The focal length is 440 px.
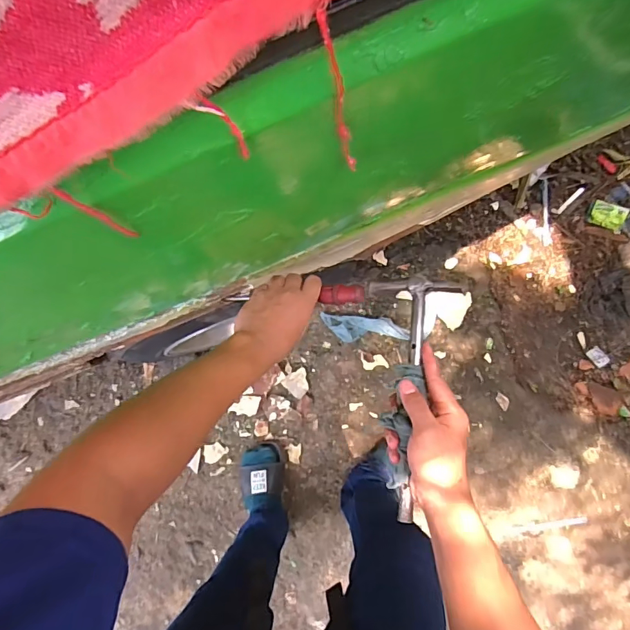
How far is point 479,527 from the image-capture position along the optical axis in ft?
1.276

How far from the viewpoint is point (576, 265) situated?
110.5 cm

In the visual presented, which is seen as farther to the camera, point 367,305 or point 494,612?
point 367,305

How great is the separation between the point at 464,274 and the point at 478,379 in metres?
0.266

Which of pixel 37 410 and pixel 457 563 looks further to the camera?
pixel 37 410

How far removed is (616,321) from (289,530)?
3.221 ft

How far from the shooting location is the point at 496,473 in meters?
1.103

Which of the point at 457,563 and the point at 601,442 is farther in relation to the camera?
the point at 601,442

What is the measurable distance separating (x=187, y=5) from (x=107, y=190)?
0.395 feet

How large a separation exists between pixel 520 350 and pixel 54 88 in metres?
1.137

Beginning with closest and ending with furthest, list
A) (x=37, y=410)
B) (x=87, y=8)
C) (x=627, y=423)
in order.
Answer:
(x=87, y=8)
(x=627, y=423)
(x=37, y=410)

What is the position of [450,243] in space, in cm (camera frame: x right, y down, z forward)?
(34.6, -18.3, 112.8)

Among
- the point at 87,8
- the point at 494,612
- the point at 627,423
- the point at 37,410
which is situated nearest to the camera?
the point at 87,8

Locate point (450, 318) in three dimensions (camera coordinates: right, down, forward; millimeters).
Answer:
(343, 9, 1120)

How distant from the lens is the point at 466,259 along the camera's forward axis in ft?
3.705

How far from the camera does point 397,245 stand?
114.2cm

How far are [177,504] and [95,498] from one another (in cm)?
104.8

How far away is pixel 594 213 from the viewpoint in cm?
110.5

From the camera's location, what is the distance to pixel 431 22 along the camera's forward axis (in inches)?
9.17

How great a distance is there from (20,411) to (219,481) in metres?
0.603

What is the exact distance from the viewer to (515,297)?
1.125 meters

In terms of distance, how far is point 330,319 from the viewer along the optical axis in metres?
1.150

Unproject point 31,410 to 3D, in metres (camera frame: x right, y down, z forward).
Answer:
(-0.800, 0.268, 1.250)
